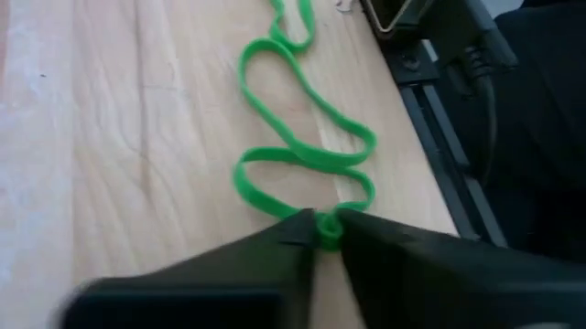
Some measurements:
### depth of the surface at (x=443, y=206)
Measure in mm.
113 millimetres

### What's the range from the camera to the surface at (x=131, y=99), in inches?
4.3 inches

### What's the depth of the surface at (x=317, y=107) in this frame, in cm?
11.8 centimetres

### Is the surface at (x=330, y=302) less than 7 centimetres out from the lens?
no

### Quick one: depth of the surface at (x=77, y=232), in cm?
9.1 centimetres

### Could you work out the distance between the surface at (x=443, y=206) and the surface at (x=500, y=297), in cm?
8.0 centimetres

